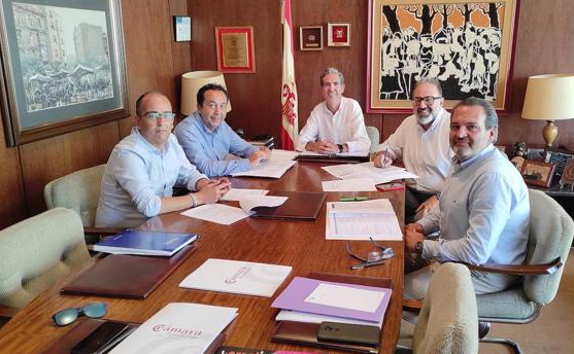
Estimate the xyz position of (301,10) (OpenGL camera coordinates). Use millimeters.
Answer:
(123, 1411, -4143)

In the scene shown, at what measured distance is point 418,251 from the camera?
73.2 inches

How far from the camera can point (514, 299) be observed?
181cm

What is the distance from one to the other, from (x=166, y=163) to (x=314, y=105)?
7.40 ft

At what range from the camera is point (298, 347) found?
1048 millimetres

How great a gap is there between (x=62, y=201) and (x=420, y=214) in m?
1.75

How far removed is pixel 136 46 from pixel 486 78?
2738mm

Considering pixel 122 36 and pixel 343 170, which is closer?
pixel 343 170

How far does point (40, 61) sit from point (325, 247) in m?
1.95

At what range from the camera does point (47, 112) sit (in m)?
2.66

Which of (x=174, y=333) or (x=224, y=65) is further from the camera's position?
(x=224, y=65)

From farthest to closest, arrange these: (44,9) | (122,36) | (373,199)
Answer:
(122,36)
(44,9)
(373,199)

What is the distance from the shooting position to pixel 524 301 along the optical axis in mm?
1813

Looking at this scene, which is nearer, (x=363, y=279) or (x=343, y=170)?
(x=363, y=279)

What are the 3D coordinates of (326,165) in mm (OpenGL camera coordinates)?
(225, 68, -2811)

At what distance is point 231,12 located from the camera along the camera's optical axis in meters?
4.28

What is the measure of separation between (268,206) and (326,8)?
8.80ft

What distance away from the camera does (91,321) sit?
115 cm

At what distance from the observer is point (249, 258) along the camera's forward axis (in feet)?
4.98

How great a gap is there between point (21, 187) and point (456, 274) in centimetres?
225

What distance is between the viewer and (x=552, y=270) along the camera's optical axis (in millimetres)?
1676

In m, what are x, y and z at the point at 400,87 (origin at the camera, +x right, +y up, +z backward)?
(0.95, 0.75, -4.12)

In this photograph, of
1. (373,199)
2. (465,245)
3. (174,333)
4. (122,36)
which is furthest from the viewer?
(122,36)
